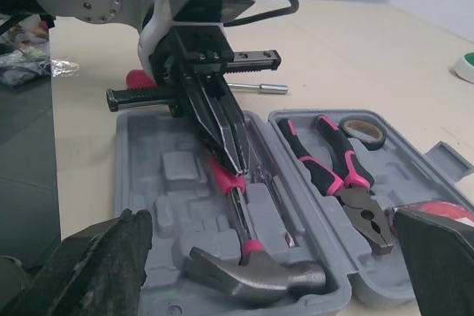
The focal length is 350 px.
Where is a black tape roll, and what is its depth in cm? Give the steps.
Pixel: (372, 134)
Edges: (344, 118), (383, 143)
Apparent size = sqrt((383 - 344)^2 + (143 - 118)^2) = 46 px
True size: about 4.5 cm
Distance = focal length * true size / apparent size = 350 * 4.5 / 46 = 34.2 cm
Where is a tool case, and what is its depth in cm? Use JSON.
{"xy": [164, 177], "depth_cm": 23.6}
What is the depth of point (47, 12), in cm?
27.7
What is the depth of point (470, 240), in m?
0.070
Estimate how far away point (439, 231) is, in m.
0.077
